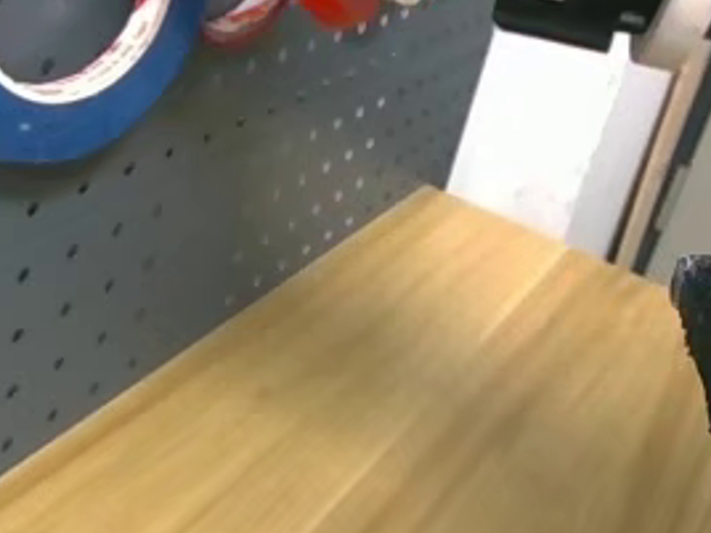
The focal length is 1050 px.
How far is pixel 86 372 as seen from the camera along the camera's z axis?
0.408 metres

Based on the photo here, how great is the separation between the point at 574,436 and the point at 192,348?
172 millimetres

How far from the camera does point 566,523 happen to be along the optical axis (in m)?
0.428

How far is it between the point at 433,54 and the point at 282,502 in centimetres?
31.7

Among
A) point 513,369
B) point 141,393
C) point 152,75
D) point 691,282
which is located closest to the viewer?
point 691,282

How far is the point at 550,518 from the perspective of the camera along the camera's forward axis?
42.9 cm

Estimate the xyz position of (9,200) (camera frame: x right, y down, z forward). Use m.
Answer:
(-0.115, -0.022, 0.338)

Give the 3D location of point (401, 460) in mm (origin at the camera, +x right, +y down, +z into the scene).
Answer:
(18, 77, 430)

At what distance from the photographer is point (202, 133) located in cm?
43.6

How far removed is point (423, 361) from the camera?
48.9cm

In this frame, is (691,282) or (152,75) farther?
(152,75)

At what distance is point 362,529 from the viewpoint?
0.394 m

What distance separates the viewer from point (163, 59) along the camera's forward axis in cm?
34.4

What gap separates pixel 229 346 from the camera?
45.2 centimetres

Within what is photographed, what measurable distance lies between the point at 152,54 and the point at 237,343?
157 millimetres

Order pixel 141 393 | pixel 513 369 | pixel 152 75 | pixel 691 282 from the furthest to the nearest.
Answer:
pixel 513 369 → pixel 141 393 → pixel 152 75 → pixel 691 282

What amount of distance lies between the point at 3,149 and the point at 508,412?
27.0 centimetres

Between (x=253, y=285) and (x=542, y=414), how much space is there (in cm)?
14.4

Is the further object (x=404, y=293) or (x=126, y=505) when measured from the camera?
(x=404, y=293)

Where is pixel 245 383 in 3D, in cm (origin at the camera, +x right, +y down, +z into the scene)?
(-4.6, 4.8, 43.7)

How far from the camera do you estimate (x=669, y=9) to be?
0.248 meters

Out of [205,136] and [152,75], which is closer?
[152,75]

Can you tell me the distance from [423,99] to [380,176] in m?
0.056
